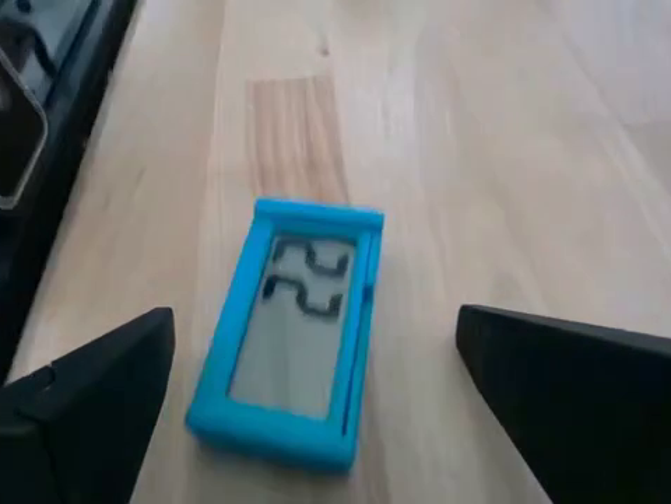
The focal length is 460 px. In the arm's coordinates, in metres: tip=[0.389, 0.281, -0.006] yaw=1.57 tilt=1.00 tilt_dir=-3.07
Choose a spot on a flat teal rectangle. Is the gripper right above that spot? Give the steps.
Flat teal rectangle: pixel (295, 329)
Where the gripper would land: (323, 328)
Offset right in the image ≈ -0.006 m
Offset up in the image ≈ -0.001 m
Image right, in the arm's axes = (cos(yaw), sin(yaw)) = (cos(1.57), sin(1.57)) = (0.001, 1.000)
Image up, in the arm's axes = (-sin(yaw), cos(yaw)) = (-1.000, 0.001)
Move = offset right · image right + offset up · image up = -0.006 · (0.001, 1.000) + (-0.001) · (-1.000, 0.001) = (0.001, -0.006) m
Target = tip + move = (0.389, 0.281) + (0.001, -0.006) = (0.390, 0.275) m
Length of the move = √(0.001² + (-0.006)²) = 0.006 m
Lined up (within 0.02 m)? 0.006 < 0.02, so yes
